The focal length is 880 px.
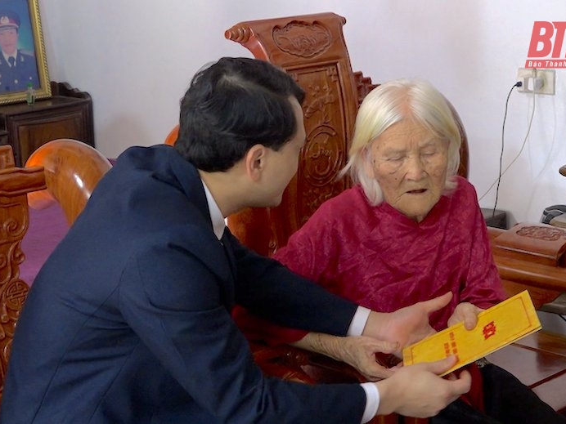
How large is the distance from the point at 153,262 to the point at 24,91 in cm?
445

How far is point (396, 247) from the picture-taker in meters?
1.98

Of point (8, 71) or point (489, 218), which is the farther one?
point (8, 71)

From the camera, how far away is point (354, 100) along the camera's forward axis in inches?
95.6

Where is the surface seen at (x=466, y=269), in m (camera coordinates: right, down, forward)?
(0.42, 0.13, 2.00)

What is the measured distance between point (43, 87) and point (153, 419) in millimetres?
4405

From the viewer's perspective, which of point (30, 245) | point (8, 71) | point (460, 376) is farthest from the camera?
point (8, 71)

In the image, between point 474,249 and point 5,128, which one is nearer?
point 474,249

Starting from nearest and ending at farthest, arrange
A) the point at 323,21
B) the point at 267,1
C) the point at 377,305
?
the point at 377,305, the point at 323,21, the point at 267,1

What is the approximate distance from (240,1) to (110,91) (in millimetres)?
1324

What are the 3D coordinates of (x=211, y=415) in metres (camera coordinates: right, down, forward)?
(-0.12, 0.36, 1.53)

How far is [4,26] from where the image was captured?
5.33 meters

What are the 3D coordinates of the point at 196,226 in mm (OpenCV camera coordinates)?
(-132, 23, 1344)

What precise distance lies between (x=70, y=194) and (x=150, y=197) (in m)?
0.48

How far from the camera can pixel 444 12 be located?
355 centimetres

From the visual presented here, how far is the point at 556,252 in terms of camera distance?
7.66 feet

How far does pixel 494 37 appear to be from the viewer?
3.40 metres

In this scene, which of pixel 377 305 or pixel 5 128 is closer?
pixel 377 305

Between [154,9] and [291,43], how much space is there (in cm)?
284

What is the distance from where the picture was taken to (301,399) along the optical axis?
1.41 metres

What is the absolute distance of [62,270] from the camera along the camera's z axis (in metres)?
1.41

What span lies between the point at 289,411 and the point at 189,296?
26 cm

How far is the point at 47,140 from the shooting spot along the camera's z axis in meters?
5.18
